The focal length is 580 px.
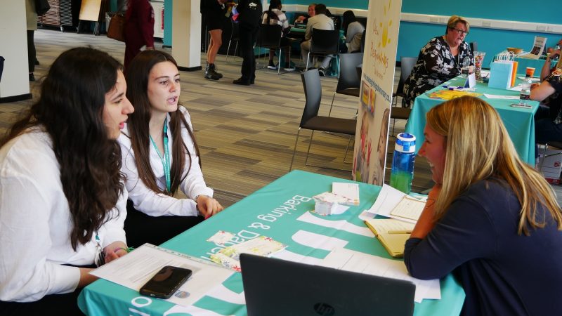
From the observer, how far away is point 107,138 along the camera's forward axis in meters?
1.66

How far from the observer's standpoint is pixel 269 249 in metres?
1.67

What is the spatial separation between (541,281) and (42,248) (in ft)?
4.31

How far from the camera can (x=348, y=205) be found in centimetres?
208

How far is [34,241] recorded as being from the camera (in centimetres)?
152

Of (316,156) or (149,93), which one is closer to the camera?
(149,93)

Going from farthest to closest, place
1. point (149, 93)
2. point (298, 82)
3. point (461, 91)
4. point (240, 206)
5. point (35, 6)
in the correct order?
1. point (298, 82)
2. point (35, 6)
3. point (461, 91)
4. point (149, 93)
5. point (240, 206)

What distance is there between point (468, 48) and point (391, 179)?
3.57m

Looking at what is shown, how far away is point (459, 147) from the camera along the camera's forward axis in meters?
1.54

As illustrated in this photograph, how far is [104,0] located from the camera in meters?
13.3

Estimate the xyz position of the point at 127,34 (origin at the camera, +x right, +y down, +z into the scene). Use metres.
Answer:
(-1.82, -1.47, 6.88)

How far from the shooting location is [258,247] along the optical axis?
1675 millimetres

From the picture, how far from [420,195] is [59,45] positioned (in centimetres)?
1031

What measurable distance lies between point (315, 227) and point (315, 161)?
10.5 feet

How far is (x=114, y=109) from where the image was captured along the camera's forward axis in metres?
1.68

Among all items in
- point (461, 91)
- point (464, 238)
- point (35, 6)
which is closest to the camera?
point (464, 238)

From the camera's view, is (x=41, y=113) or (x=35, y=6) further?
(x=35, y=6)

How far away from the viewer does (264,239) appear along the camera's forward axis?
5.71 feet

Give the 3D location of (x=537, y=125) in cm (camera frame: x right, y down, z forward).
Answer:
(197, -25, 446)

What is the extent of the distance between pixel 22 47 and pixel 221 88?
8.90 ft

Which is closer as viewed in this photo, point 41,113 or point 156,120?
point 41,113

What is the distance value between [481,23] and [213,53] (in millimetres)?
5324

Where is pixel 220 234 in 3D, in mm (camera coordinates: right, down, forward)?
(-183, 232, 1769)
